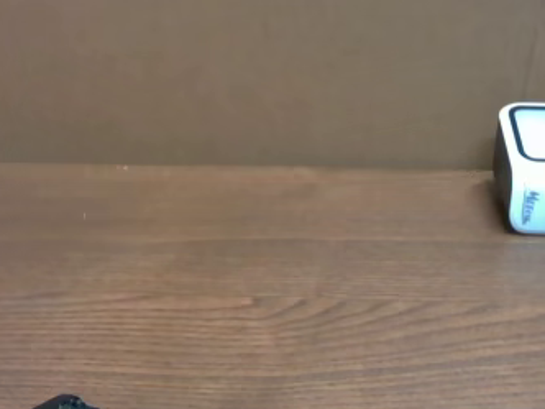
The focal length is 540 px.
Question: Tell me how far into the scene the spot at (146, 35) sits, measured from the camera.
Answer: 63.4 cm.

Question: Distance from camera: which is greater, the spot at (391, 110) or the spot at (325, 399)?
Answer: The spot at (391, 110).

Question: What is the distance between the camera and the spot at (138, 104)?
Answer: 67.4 cm.

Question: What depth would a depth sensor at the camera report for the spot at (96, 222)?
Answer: 54.2 cm.

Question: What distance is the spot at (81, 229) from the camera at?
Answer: 53.0 cm.

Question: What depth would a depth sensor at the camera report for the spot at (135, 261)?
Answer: 47.2 cm.

